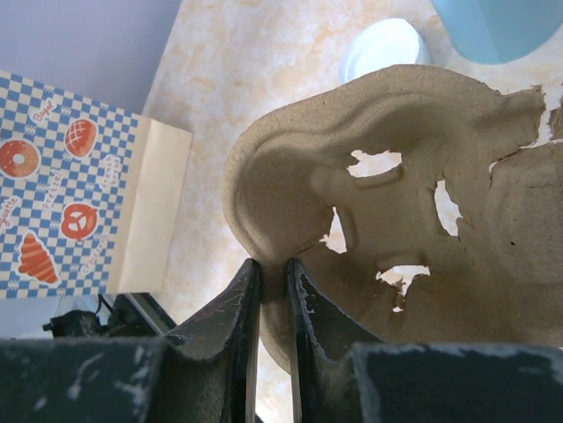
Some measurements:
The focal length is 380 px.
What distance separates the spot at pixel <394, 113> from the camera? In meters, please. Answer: 0.109 m
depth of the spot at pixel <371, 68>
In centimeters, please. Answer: 41.3 cm
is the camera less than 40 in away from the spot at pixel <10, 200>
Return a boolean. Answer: true
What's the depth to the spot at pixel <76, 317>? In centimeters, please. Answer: 57.5 cm
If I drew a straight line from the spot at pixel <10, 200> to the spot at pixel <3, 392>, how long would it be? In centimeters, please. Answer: 54.6 cm
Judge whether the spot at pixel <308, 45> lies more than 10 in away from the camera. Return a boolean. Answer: true
